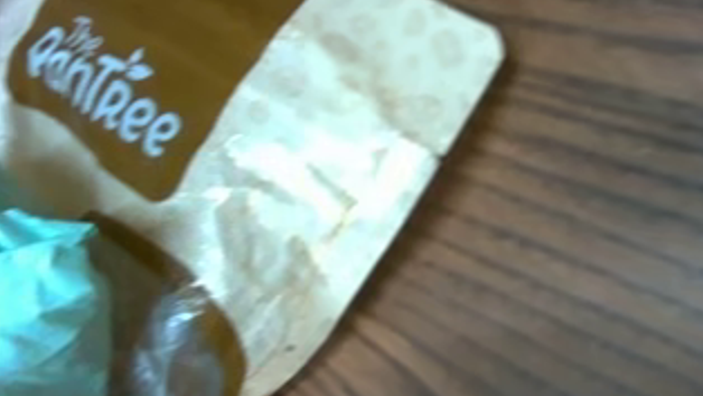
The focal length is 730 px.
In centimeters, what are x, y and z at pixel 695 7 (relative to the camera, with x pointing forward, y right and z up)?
(13.0, 6.3, 3.5)

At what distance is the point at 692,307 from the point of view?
0.421 feet

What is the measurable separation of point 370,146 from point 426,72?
0.019 metres

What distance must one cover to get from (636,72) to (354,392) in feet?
0.329

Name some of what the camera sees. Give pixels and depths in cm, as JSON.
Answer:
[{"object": "pouch", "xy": [269, 133], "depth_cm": 15.3}]

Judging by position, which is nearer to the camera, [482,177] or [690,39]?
[690,39]

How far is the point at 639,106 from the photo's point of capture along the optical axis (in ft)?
0.447

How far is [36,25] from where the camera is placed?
191 mm

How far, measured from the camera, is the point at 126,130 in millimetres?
166

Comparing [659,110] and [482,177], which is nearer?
[659,110]

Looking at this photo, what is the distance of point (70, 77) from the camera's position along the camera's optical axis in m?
0.177

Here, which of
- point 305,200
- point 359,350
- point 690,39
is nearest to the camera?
point 690,39

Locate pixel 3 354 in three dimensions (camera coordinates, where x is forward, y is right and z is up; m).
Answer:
(0.138, -0.062, -0.029)

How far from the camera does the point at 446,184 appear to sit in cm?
16.4

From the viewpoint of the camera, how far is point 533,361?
0.149 metres

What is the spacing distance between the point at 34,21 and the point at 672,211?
157 mm

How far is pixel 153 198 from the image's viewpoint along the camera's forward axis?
160mm
